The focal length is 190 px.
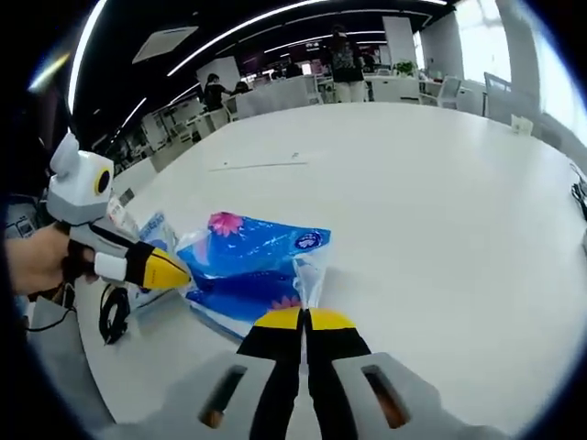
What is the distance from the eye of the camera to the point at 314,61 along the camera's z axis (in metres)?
2.30

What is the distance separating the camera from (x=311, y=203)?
0.26 metres

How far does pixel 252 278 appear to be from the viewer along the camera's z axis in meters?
0.14

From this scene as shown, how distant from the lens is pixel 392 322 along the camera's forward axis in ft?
0.43

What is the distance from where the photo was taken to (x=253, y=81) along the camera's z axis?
270.8 centimetres

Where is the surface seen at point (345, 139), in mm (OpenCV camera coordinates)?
(97, -188, 399)

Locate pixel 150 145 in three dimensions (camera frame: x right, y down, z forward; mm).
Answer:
(-4325, -2234, 3920)

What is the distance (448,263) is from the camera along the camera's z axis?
0.15 m

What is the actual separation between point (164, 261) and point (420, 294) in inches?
9.08

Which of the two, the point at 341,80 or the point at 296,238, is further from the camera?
the point at 341,80

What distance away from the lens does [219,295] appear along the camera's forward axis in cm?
15.0

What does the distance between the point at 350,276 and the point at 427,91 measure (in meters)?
3.10

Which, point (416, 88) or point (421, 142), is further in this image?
point (416, 88)

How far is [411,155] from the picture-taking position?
0.30 meters

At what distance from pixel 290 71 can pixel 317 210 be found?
2849 mm

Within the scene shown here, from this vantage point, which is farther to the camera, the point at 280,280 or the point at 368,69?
the point at 368,69

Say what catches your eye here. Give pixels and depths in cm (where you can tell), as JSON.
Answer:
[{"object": "black cable", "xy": [115, 316]}, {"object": "blue pack", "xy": [252, 261], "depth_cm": 15.2}]

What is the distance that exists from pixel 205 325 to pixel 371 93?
298.7 cm
